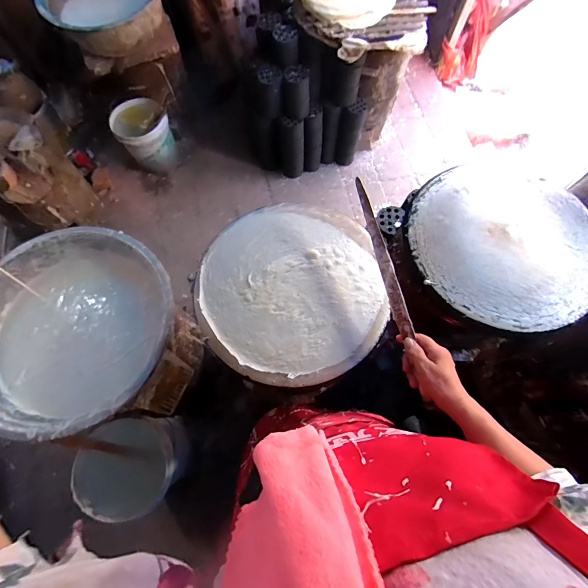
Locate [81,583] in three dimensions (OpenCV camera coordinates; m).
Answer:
(-0.179, 0.243, 0.270)

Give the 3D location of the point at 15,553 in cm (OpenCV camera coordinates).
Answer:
(-22.7, 21.1, 26.2)

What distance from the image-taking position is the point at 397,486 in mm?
275

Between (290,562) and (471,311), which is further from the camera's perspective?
(471,311)

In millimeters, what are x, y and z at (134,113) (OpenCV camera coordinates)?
(-770, -875, 1558)

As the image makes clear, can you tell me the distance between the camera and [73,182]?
145.2 cm

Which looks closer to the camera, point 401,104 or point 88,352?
point 88,352

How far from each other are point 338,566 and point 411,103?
88.14 inches

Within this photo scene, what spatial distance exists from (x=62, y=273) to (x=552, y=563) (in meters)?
1.09

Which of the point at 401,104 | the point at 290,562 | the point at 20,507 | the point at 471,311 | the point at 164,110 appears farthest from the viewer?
the point at 401,104

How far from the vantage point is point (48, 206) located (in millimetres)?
1401

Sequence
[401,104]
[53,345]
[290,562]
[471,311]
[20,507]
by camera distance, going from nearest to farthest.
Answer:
[290,562] → [471,311] → [53,345] → [20,507] → [401,104]

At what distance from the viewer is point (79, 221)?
1.56 meters

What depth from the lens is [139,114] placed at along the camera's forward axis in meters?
1.56

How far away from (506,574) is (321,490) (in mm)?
119

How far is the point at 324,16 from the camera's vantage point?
1110 millimetres

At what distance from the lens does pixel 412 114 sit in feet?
6.25

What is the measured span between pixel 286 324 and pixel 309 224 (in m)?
0.22

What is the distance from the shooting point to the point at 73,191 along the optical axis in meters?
1.47

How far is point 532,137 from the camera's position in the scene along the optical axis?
2009 mm

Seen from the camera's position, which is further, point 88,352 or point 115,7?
point 115,7

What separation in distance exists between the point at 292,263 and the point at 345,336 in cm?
17.3

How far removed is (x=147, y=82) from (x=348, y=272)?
4.943 feet
